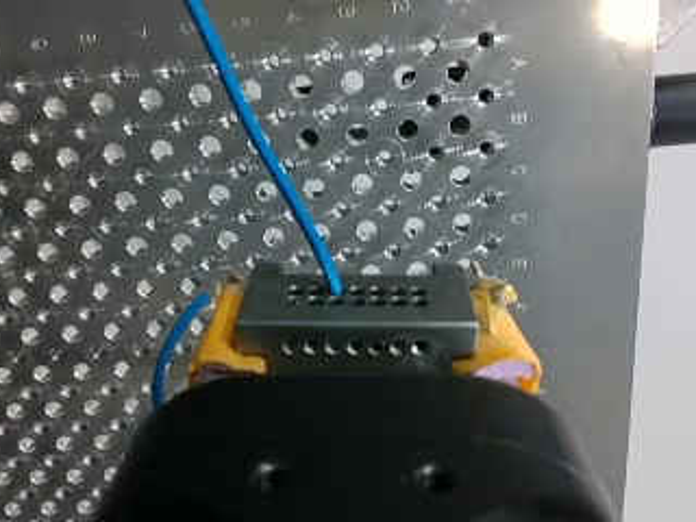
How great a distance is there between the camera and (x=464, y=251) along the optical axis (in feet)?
0.979

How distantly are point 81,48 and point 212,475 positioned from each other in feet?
0.772

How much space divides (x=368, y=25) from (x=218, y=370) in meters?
0.193

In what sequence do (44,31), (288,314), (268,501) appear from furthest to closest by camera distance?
1. (44,31)
2. (288,314)
3. (268,501)

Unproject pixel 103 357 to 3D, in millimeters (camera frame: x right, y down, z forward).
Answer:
(-116, 46, 311)

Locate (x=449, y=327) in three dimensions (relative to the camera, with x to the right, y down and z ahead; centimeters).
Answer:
(1.8, 1.2, 11.6)

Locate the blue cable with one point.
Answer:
(259, 140)

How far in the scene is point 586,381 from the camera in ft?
1.036

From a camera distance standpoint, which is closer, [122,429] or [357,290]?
[357,290]

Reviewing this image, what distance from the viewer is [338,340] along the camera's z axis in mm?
117

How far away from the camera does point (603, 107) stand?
271mm

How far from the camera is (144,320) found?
0.998 ft

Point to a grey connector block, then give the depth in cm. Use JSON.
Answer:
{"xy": [353, 316], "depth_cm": 11.7}

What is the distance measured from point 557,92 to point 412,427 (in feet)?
0.737

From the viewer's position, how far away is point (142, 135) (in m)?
0.273

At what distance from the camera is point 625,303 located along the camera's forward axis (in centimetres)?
30.0

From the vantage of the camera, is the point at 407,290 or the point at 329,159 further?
the point at 329,159

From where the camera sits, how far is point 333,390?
0.087 metres

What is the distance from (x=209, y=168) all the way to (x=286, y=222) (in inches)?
1.53
